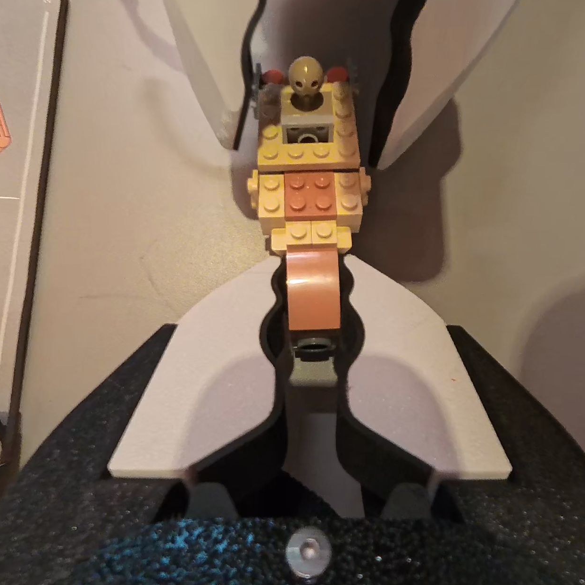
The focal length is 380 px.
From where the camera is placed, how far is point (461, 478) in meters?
0.06

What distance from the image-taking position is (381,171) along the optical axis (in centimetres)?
17.0

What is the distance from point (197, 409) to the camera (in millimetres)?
74

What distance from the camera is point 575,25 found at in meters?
0.18

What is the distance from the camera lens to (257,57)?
173 mm

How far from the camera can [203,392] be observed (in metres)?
0.08

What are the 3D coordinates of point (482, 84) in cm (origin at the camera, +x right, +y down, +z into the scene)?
(9.1, -10.0, 17.6)

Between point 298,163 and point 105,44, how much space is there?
12.0 centimetres

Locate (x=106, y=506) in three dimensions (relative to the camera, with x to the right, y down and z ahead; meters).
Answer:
(-0.028, 0.032, 0.059)

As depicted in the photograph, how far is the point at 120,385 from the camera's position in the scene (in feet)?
0.26

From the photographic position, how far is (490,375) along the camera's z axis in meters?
0.08

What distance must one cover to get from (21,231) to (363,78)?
0.525ft

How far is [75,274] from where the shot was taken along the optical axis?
0.525ft

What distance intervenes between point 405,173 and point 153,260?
0.12m

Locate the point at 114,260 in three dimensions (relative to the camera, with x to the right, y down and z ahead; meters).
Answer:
(-0.072, -0.014, 0.161)
